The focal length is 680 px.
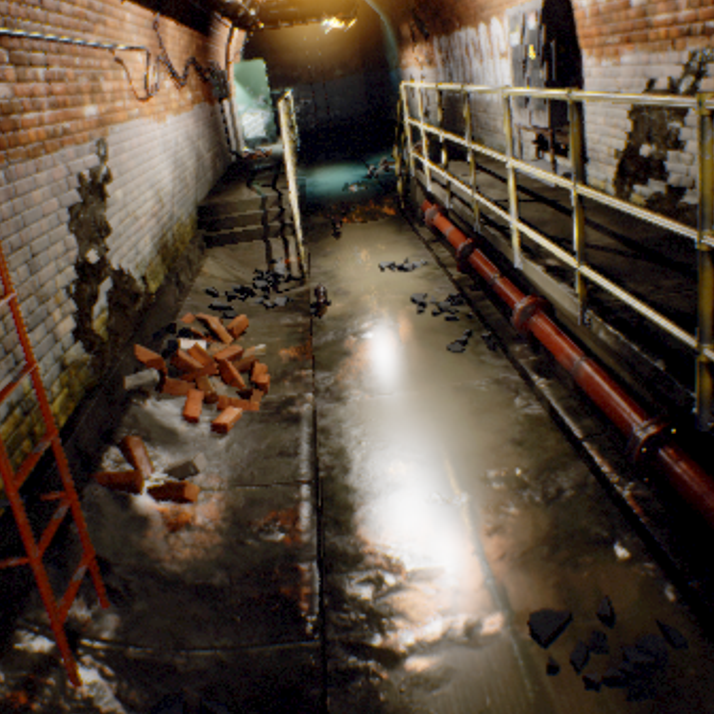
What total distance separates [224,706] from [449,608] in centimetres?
114

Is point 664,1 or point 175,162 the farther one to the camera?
point 175,162

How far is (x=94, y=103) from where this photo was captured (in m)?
5.34

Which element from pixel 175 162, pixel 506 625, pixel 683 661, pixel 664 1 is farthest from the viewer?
pixel 175 162

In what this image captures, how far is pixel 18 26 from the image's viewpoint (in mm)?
3899

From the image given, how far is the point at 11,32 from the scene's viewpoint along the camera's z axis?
3.69 meters

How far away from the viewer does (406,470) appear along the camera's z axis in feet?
14.9

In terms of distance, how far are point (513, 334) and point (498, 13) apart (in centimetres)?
521

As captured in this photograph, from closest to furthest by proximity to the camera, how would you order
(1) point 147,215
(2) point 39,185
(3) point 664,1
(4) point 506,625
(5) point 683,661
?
(5) point 683,661 < (4) point 506,625 < (2) point 39,185 < (3) point 664,1 < (1) point 147,215

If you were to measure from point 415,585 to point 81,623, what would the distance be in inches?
62.6

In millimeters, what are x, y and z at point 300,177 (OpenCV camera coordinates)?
(-1458, -4644, 16890)

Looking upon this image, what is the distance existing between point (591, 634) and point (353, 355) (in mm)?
3600

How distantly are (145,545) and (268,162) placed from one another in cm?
1091

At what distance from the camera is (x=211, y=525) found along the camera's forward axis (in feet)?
13.0

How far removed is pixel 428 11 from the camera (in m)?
12.6

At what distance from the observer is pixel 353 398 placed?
5.57 metres

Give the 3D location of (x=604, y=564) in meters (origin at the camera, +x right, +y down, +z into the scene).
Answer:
(1.22, 1.00, 3.57)

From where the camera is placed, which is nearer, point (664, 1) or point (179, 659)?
point (179, 659)

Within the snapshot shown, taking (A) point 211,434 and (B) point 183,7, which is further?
(B) point 183,7

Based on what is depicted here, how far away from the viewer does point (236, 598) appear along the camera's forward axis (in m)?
3.47

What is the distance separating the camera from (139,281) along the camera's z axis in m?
6.08

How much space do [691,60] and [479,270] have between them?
2.63 meters

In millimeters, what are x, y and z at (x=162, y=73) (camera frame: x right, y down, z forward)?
(-2425, -3547, 8019)
